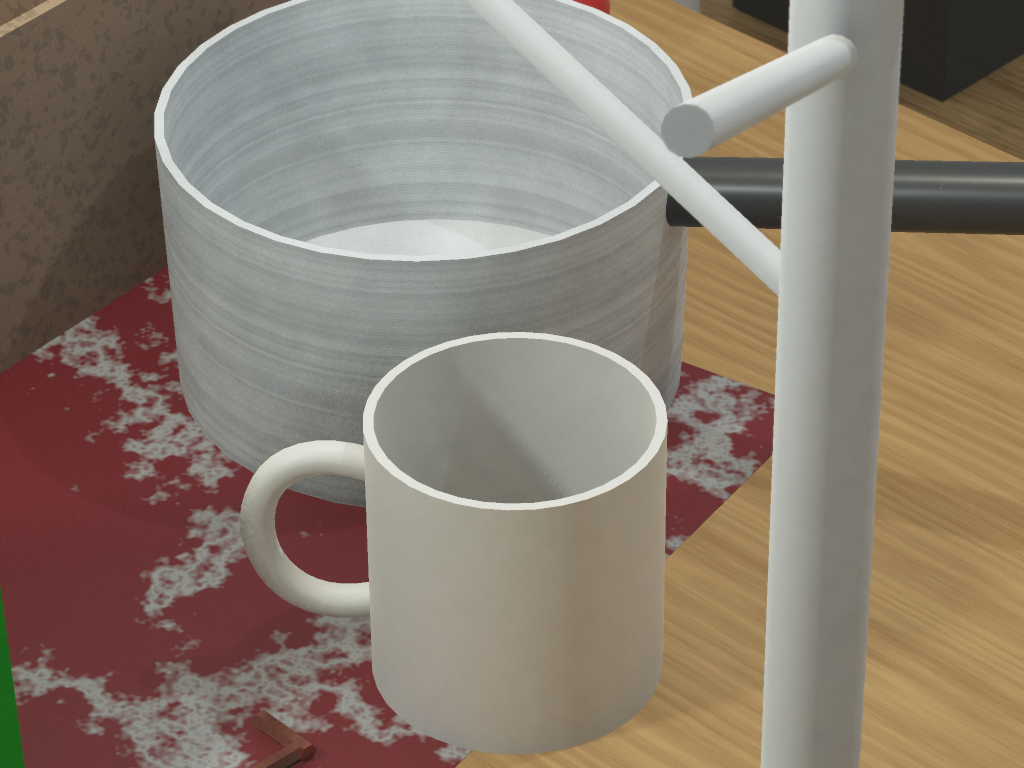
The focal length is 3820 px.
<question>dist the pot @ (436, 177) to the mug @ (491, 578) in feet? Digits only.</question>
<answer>0.9</answer>
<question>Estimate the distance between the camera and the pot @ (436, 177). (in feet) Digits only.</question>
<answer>4.3</answer>
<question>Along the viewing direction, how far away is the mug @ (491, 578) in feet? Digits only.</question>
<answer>3.5</answer>
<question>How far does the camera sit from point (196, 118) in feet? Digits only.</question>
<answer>4.1</answer>
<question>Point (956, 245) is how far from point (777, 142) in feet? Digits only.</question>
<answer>0.3</answer>
